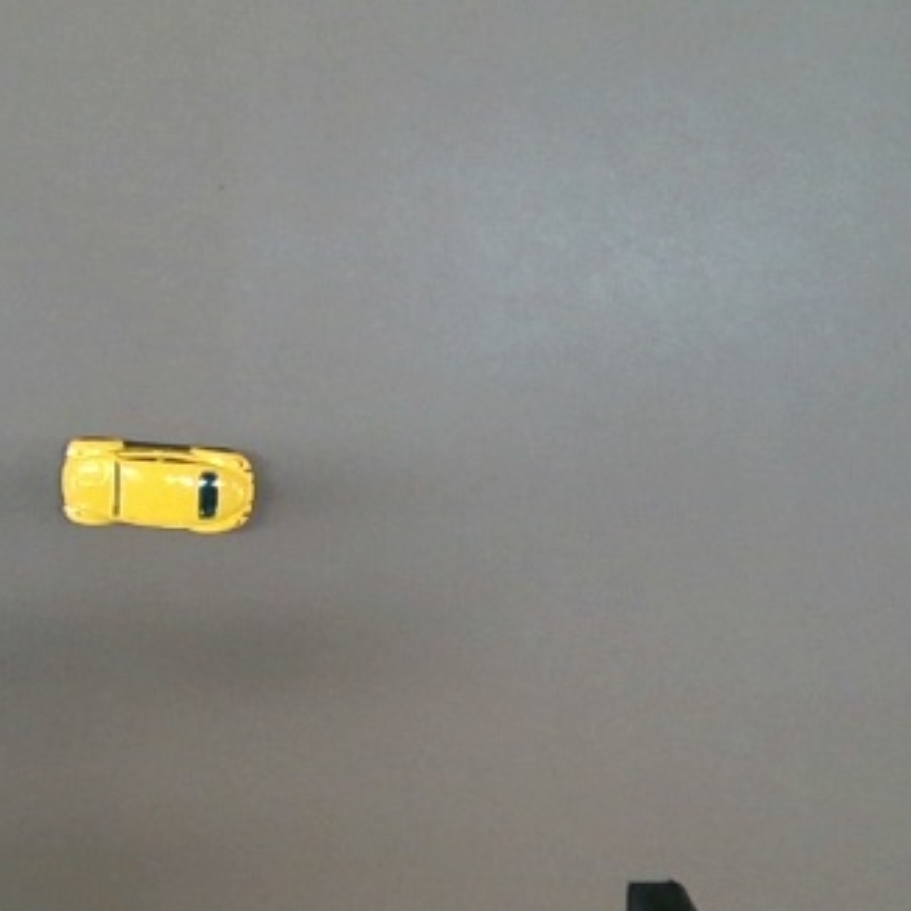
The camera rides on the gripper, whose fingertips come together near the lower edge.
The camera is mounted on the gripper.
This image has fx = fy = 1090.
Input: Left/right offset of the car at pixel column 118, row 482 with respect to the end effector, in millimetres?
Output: left by 127 mm
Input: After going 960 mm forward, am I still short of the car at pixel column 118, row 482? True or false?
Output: false
